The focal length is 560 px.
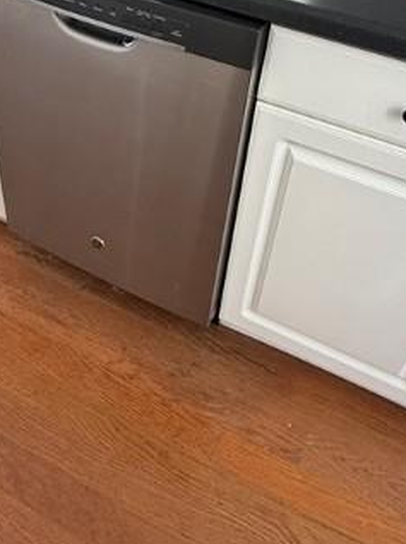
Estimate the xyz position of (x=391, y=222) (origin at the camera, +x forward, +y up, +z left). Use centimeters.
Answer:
(94, 9, -32)

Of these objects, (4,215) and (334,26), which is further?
(4,215)

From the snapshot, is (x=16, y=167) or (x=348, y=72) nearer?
(x=348, y=72)

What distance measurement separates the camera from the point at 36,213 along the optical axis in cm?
136

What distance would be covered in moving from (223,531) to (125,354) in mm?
420

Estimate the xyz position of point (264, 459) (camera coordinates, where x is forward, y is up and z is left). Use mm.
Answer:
(1293, -366, -130)

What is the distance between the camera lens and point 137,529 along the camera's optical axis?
3.90ft

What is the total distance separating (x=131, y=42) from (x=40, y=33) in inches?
8.1

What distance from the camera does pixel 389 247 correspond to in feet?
3.22

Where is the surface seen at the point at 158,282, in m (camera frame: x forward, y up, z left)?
(1.30, -0.01, 0.10)

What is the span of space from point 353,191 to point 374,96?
0.59 ft

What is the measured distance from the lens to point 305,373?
4.65 ft

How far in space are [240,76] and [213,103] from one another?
8 centimetres

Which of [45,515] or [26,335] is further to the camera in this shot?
[26,335]

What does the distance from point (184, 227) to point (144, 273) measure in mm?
203

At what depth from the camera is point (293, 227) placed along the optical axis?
1.05 metres

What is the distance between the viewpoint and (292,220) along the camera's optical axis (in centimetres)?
104

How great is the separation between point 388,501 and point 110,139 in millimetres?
913

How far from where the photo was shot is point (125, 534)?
118 cm

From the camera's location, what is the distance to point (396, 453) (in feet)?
4.32

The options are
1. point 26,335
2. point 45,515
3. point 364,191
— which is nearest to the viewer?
point 364,191

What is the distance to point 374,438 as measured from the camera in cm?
134

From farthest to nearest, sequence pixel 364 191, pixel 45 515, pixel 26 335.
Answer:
pixel 26 335 → pixel 45 515 → pixel 364 191
